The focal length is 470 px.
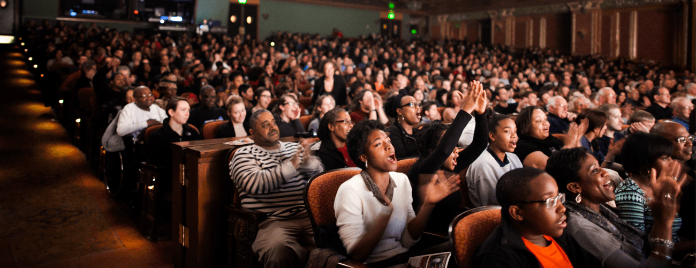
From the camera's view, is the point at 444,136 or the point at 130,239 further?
the point at 130,239

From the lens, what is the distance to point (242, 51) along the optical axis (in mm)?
10406

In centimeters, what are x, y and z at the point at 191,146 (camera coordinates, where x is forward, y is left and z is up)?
(256, 85, -7)

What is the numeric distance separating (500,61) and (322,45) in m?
5.42

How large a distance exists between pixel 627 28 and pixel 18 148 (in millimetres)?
15960

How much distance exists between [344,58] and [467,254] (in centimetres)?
1014

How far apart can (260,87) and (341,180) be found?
3.07 meters

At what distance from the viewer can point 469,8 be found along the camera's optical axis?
19234 millimetres

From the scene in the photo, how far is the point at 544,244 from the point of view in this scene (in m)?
1.46

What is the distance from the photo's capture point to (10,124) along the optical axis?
267 inches

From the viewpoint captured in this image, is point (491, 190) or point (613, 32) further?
point (613, 32)

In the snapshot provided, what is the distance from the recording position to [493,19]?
61.0 ft

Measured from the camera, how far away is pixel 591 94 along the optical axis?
7848 mm

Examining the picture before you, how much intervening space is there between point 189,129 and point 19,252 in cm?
127

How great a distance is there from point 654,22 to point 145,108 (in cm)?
1519

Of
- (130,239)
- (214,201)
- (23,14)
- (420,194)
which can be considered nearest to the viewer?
(420,194)

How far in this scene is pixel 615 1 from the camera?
14.8 meters

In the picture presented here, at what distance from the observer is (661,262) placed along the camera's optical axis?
56.1 inches

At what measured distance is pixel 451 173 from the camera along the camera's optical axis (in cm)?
218

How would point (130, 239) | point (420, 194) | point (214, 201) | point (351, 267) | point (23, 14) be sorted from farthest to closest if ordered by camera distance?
point (23, 14) → point (130, 239) → point (214, 201) → point (420, 194) → point (351, 267)

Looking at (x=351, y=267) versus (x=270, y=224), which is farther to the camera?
(x=270, y=224)

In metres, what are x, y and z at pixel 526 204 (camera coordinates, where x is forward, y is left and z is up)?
(1.40, -0.53, -0.21)

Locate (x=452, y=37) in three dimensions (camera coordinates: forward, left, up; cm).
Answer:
(2008, -445, 409)
